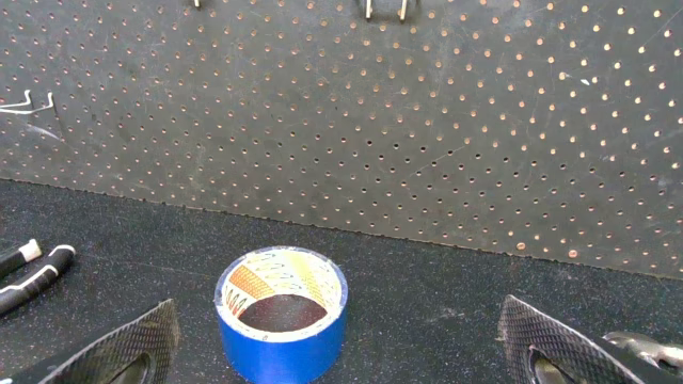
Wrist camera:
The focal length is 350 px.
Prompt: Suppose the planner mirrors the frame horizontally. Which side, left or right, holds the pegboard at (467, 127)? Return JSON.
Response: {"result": "left"}

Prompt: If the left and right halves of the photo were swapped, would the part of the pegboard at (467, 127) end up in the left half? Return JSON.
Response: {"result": "yes"}

